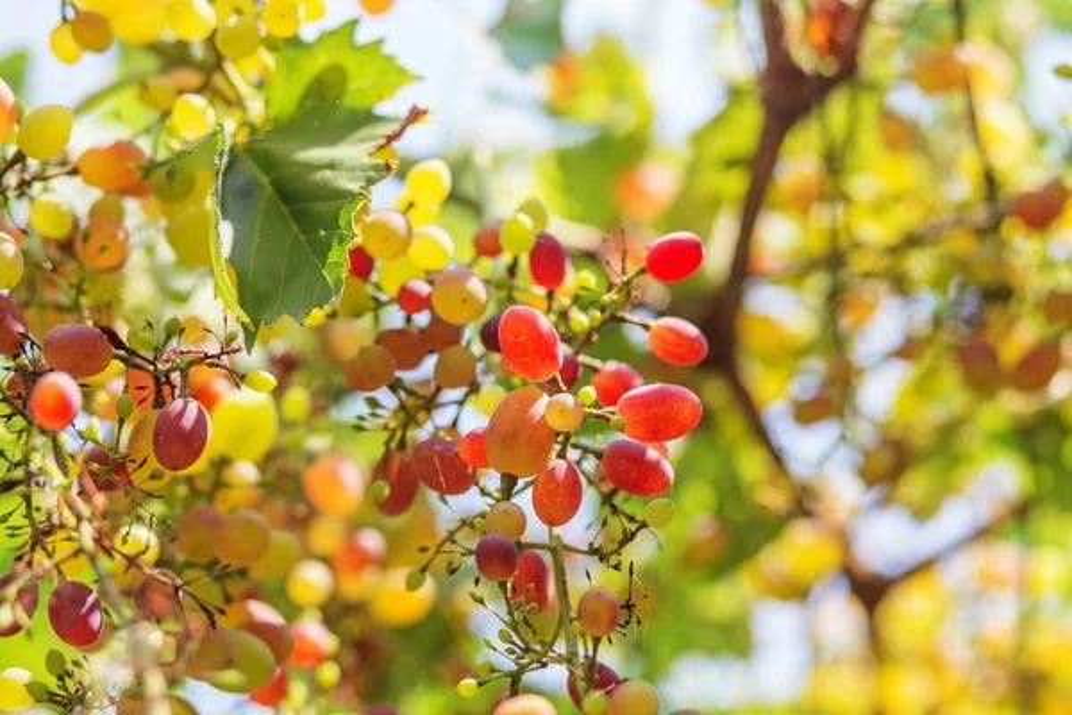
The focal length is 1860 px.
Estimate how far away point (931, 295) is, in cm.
70.9
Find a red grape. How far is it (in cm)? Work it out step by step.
Position in the image: (660, 412)
Edge pixels: (619, 415), (703, 410)
Size in pixels = √((703 − 619)² + (415 − 410)²) = 84 px
Physical size ≈ 2.0 cm
Depth = focal length × physical size / size in pixels = 1860 × 2.0 / 84 = 44.3 cm
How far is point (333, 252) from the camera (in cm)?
48.3
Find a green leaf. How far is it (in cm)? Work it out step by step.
Position in the image: (295, 208)
Edge pixels: (247, 326), (345, 106)
Size in pixels = √((345 − 247)² + (326 − 106)²) = 241 px
Physical size ≈ 6.6 cm
Depth = focal length × physical size / size in pixels = 1860 × 6.6 / 241 = 50.9 cm
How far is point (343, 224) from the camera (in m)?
0.488
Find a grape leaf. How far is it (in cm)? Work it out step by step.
Position in the image: (333, 74)
Edge pixels: (268, 83), (415, 75)
Size in pixels = √((415 − 268)² + (83 − 75)²) = 147 px
Physical size ≈ 4.3 cm
Depth = focal length × physical size / size in pixels = 1860 × 4.3 / 147 = 54.4 cm
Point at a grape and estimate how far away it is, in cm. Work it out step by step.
Position in the image: (520, 433)
Edge pixels: (513, 474), (527, 386)
Size in pixels = √((527 − 513)² + (474 − 386)²) = 89 px
Physical size ≈ 2.1 cm
Depth = focal length × physical size / size in pixels = 1860 × 2.1 / 89 = 43.9 cm
